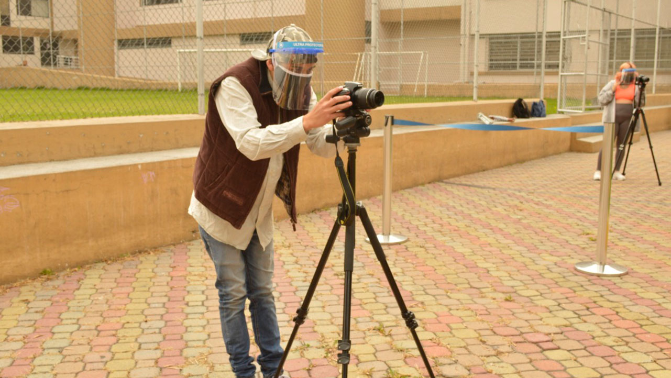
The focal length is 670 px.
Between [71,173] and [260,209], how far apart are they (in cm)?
282

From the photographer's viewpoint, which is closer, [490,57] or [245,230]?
[245,230]

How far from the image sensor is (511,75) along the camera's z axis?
2006cm

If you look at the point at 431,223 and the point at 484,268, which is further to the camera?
the point at 431,223

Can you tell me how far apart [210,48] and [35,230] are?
319 inches

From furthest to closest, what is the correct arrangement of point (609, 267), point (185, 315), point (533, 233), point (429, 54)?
point (429, 54)
point (533, 233)
point (609, 267)
point (185, 315)

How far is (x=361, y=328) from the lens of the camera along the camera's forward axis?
4.36 metres

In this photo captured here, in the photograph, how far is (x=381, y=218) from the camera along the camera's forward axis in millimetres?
7512

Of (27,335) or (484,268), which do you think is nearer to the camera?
(27,335)

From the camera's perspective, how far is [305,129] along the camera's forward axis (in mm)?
2717

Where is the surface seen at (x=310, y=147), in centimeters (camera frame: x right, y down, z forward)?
(-12, -21, 336)

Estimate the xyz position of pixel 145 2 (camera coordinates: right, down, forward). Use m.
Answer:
(-2.25, -2.21, 7.92)

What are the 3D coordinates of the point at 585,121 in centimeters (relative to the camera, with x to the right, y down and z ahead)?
(590, -159, 1573)

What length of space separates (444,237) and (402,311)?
3.64 m

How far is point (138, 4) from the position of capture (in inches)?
321

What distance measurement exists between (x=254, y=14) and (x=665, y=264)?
813cm

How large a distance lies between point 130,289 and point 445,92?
1382 centimetres

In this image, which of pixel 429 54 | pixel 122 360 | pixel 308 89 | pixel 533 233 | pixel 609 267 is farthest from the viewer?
pixel 429 54

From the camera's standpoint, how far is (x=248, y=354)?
10.7 feet

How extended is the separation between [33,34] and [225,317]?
5111 mm

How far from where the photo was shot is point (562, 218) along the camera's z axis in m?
7.73

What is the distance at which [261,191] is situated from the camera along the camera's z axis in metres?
3.19

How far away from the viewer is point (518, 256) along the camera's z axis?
20.1 feet
